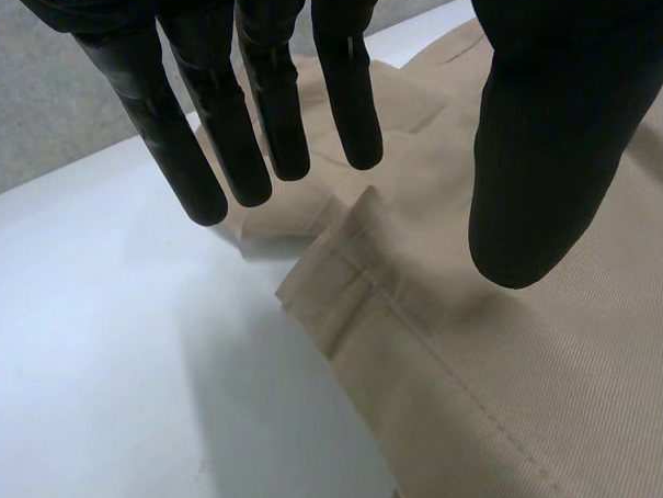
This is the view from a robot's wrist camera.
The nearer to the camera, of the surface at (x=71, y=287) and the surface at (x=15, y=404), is the surface at (x=15, y=404).
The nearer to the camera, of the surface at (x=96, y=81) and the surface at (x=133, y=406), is the surface at (x=133, y=406).
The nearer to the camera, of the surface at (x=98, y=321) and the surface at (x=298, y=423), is the surface at (x=298, y=423).
